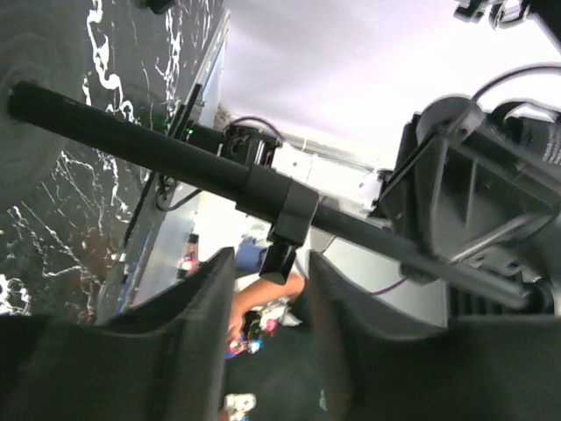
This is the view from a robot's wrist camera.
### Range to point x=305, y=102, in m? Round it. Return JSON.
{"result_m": 0.82}

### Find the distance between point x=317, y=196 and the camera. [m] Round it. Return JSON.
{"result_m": 0.15}

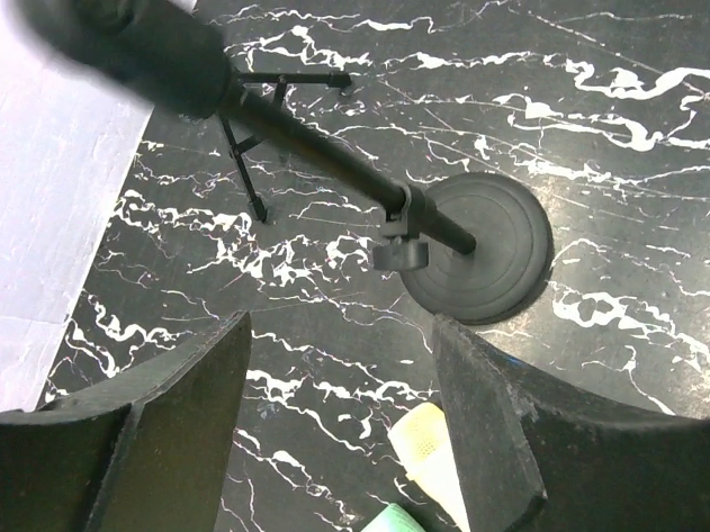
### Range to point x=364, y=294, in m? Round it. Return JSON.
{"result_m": 0.37}

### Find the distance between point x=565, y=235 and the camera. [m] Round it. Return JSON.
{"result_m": 0.32}

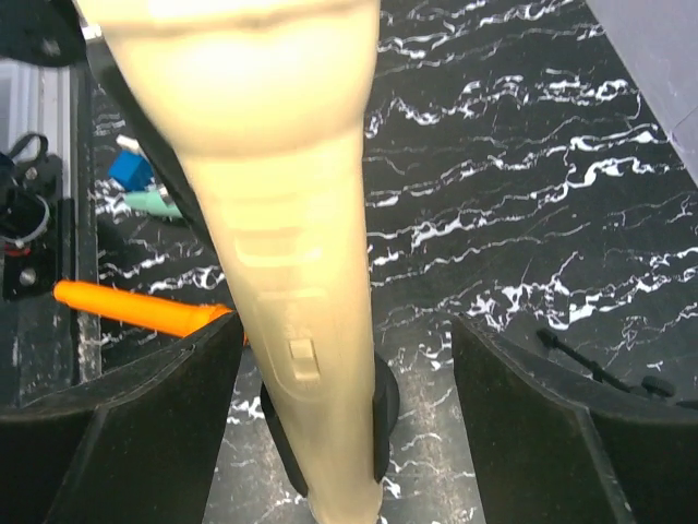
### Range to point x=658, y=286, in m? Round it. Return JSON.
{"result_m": 0.45}

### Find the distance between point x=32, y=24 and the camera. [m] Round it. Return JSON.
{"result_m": 0.19}

